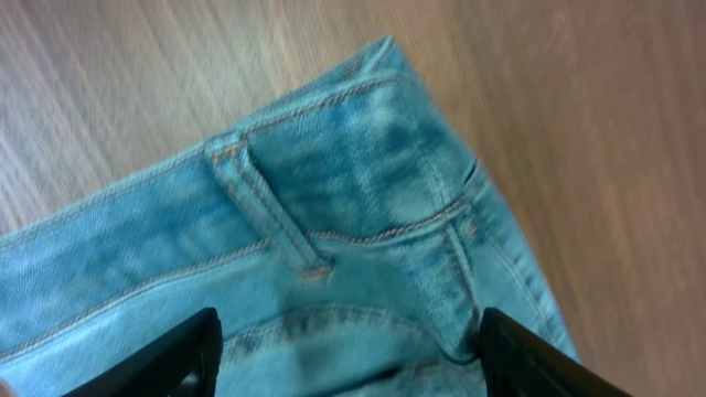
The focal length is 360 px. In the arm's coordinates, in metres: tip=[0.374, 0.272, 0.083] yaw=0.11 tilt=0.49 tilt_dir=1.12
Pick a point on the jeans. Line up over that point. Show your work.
Jeans: pixel (324, 225)
Going straight down, the gripper lands at: (303, 256)
Offset right in the picture ≈ 0.011 m
Offset up in the picture ≈ 0.016 m
Picture right, in the arm's axes = (cos(yaw), sin(yaw)) = (cos(0.11), sin(0.11)) = (0.994, 0.110)
Picture up, in the arm's axes = (-sin(yaw), cos(yaw)) = (-0.110, 0.994)
Move = offset right · picture right + offset up · picture up = 0.011 · (0.994, 0.110) + 0.016 · (-0.110, 0.994) = (0.009, 0.017) m
New position = tip + move = (0.374, 0.272) + (0.009, 0.017) = (0.383, 0.289) m
Length of the move = √(0.009² + 0.017²) = 0.019 m
Lined up before moving (within 0.02 m)? 0.019 < 0.02, so yes
